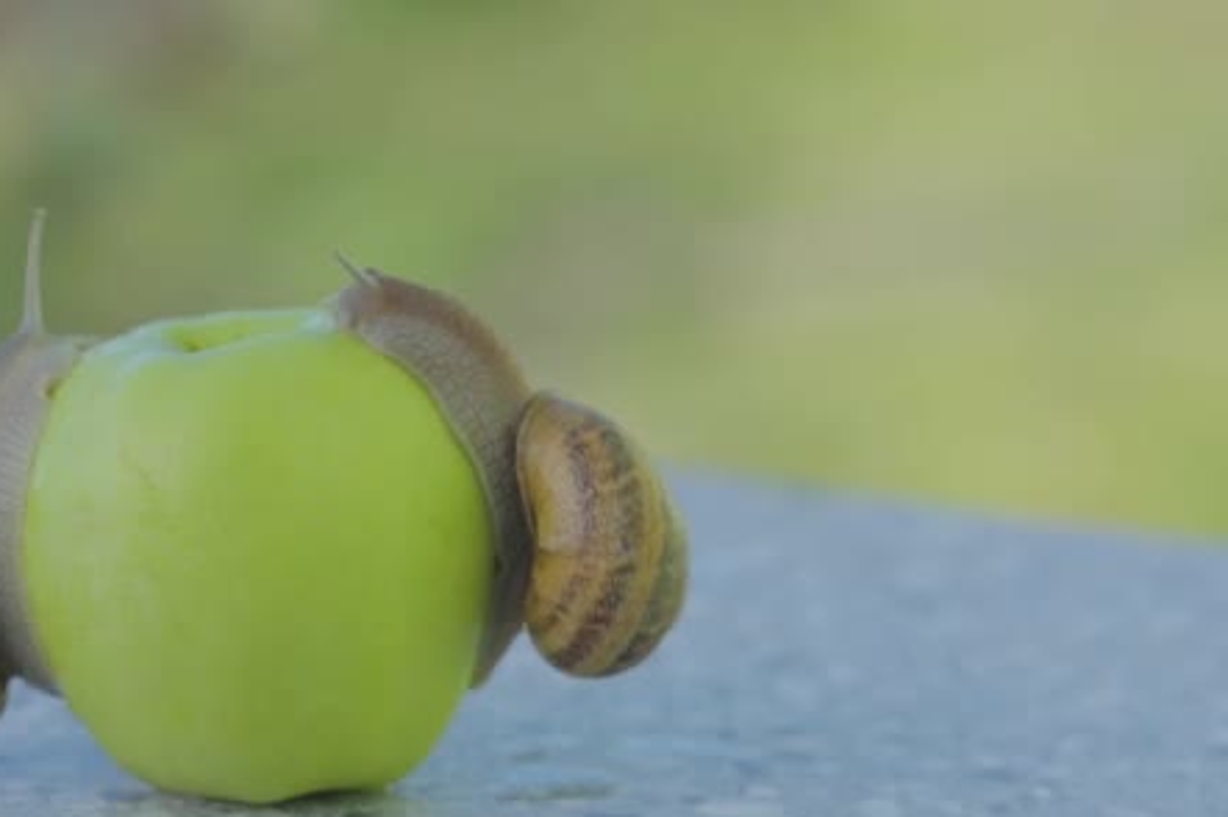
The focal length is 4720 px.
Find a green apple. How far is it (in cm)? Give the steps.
Position in the image: (256, 554)
Edges: (145, 326), (368, 787)
Size in pixels = sqrt((368 - 145)**2 + (787 - 326)**2) = 512 px
Actual size ~ 7.0 cm
Depth = focal length * actual size / size in pixels = 4720 * 7.0 / 512 = 64.5 cm
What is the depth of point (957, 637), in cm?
79.2
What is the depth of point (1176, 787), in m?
0.697
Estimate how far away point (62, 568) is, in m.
0.647
